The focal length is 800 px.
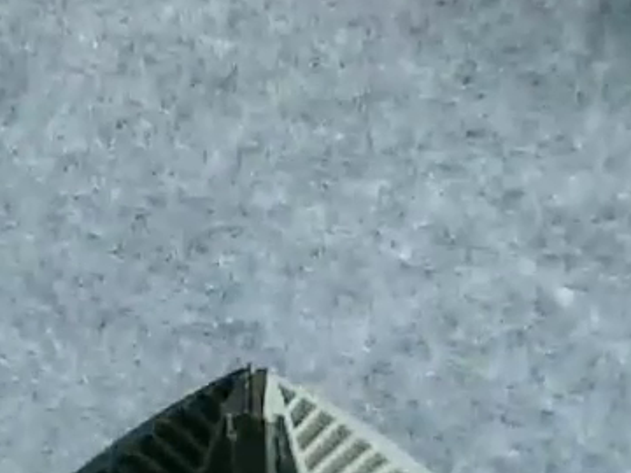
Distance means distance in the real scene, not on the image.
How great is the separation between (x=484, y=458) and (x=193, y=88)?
71 millimetres

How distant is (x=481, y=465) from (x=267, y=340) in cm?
3.7

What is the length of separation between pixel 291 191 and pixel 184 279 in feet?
0.071

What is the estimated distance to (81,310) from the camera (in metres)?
0.124

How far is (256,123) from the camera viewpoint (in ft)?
0.399

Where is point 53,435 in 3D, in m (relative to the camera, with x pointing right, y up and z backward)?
(-0.042, -0.032, -0.125)

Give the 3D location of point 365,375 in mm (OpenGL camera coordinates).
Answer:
(8, -22, -123)

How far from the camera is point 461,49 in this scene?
12.0 centimetres

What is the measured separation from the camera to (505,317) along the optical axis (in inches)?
4.79

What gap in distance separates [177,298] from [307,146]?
1.22 inches

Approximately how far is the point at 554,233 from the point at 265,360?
4.8cm

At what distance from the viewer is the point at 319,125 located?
0.397ft

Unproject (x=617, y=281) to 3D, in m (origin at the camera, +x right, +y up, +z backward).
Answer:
(0.045, -0.007, -0.121)

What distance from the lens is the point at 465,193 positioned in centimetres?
12.1

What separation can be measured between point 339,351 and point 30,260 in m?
0.051

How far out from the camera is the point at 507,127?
0.120 metres

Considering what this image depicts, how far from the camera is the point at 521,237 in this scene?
121mm

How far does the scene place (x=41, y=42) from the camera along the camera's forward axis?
122mm
